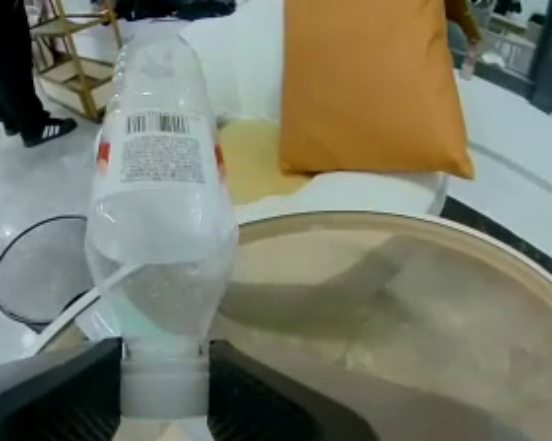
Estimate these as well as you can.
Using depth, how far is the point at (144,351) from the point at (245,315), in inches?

around 10.2 in

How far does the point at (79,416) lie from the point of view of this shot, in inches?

around 2.5 in

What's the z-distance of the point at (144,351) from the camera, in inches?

around 3.7 in

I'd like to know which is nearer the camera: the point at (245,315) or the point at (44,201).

the point at (245,315)

